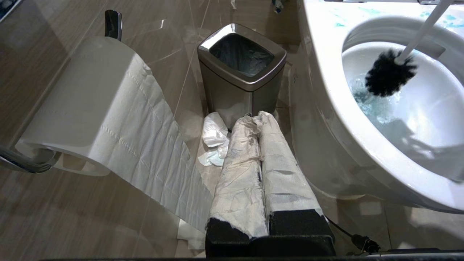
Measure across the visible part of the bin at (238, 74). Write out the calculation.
Actual size ≈ 24.2 cm
Endpoints: (203, 81), (283, 66)
Size in the image = √((283 − 203)² + (81 − 66)²) = 81 px
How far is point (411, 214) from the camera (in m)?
0.71
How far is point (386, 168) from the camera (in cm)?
34.5
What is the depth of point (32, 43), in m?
0.21
